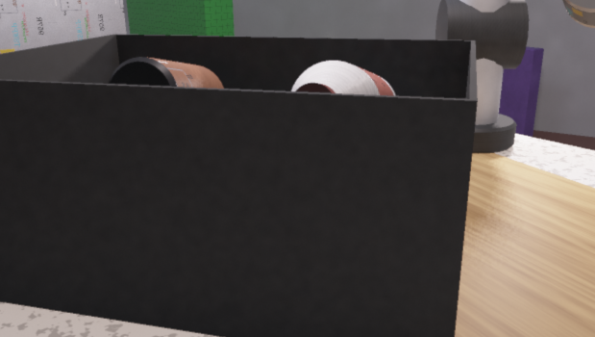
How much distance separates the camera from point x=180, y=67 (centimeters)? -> 54.3cm
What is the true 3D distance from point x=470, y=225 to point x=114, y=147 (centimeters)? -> 35.5cm
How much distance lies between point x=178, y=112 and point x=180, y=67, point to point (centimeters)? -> 20.1cm
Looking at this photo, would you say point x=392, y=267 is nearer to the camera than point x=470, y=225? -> yes
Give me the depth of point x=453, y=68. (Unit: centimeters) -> 59.0cm
